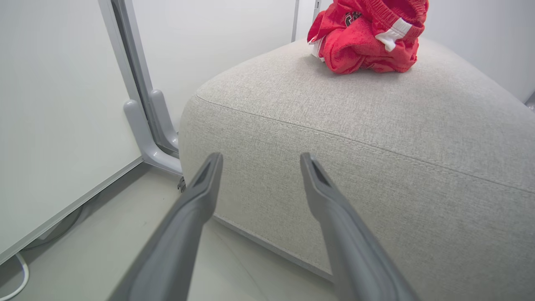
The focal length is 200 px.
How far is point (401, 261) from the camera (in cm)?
23.1
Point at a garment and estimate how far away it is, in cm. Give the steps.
Position in the image: (365, 32)
Edge pixels: (307, 36), (417, 36)
Size in the image = 417 - 307 = 110 px
Physical size ≈ 15.9 cm
Depth = focal length · physical size / size in the image = 200 · 15.9 / 110 = 28.9 cm
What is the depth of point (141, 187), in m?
0.59
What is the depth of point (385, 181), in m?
0.21
